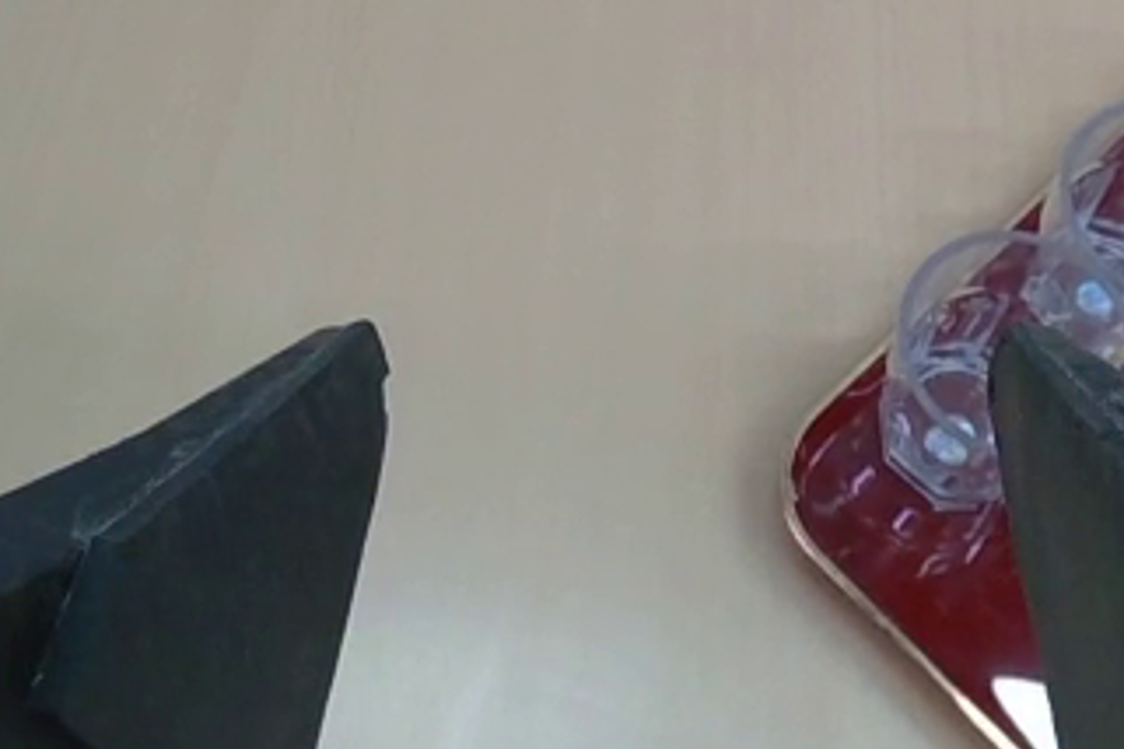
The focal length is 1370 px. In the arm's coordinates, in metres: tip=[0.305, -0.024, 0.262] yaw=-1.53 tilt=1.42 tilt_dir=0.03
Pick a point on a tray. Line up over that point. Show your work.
Tray: pixel (922, 568)
Going straight down, the gripper lands at: (626, 735)
Error right in the image: about 0.081 m
Error up in the image: about 0.045 m
Image right, in the arm's axes = (cos(yaw), sin(yaw)) = (cos(-1.53), sin(-1.53)) = (0.041, -0.999)
Image up, in the arm's axes = (-sin(yaw), cos(yaw)) = (0.999, 0.041)
Move = error right * image right + error up * image up = 0.081 * (0.041, -0.999) + 0.045 * (0.999, 0.041) = (0.048, -0.079) m
Target = tip + move = (0.305, -0.024) + (0.048, -0.079) = (0.353, -0.103) m
Length of the move = sqrt(0.048^2 + (-0.079)^2) = 0.092 m
Lined up before the move (within 0.02 m)? 0.092 >= 0.02, so no
